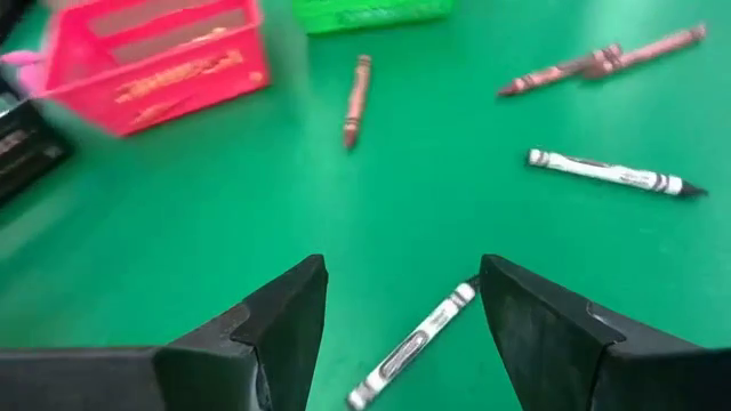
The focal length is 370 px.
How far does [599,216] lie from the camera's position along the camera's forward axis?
20.8cm

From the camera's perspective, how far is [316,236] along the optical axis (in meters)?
0.222

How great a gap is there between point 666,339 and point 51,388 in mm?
83

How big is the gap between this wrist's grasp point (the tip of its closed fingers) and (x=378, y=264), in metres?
0.099

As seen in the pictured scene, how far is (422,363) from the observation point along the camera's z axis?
0.581 feet

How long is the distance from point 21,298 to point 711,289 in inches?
14.98

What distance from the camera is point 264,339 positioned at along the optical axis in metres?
0.062

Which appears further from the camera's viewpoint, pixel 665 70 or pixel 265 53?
pixel 265 53

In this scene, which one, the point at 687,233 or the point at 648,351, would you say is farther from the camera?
the point at 687,233

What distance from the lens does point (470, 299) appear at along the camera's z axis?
0.620ft

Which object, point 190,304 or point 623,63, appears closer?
point 190,304

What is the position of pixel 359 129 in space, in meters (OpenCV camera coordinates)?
(-0.007, -0.057, 0.267)

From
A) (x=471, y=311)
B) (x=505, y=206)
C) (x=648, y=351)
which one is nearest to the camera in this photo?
(x=648, y=351)

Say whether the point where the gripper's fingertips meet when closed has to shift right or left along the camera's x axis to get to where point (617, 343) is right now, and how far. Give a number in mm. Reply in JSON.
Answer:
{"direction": "right", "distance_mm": 30}

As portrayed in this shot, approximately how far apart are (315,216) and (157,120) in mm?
164

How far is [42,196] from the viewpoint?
26.6cm

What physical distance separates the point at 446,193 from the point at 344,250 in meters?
0.071

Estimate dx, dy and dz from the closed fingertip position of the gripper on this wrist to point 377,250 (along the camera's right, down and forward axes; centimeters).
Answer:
(-0.5, 0.5, 10.2)

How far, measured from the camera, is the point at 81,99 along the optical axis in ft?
0.838

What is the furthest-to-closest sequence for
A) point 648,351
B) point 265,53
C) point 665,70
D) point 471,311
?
point 265,53 > point 665,70 > point 471,311 > point 648,351

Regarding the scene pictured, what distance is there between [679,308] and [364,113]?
0.217m

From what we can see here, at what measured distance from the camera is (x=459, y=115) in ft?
0.860

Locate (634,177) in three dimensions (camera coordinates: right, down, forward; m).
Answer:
(0.154, -0.018, 0.212)

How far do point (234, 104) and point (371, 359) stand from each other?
22.4 centimetres

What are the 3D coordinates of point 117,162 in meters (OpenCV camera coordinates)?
(-0.190, -0.035, 0.278)

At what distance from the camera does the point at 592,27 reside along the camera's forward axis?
11.61 inches

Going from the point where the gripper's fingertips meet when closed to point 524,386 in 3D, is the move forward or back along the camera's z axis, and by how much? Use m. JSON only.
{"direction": "back", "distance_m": 0.028}
